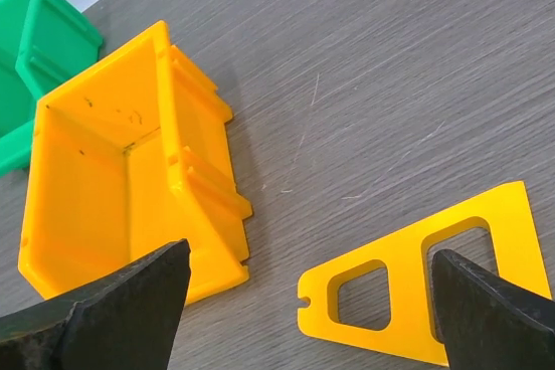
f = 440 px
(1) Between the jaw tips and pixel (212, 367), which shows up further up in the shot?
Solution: the jaw tips
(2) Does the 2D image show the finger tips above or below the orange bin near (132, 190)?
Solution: below
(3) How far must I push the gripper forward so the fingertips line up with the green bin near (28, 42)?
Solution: approximately 10 inches
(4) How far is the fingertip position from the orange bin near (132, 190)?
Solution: approximately 10 inches
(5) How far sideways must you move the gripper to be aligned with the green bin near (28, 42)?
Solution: 10 inches to the left
